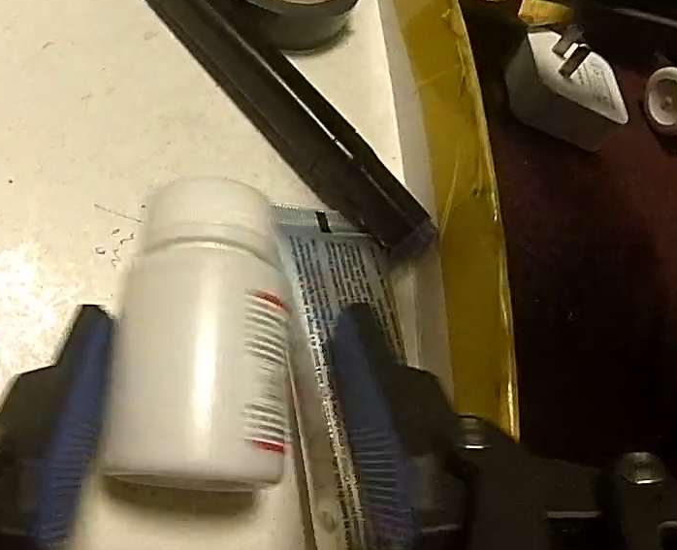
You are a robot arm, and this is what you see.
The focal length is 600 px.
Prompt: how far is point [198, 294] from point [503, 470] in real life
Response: roughly 62 millimeters

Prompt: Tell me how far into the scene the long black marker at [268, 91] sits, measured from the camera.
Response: roughly 158 millimeters

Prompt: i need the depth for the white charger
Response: roughly 203 millimeters

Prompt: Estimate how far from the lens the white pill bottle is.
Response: roughly 104 millimeters

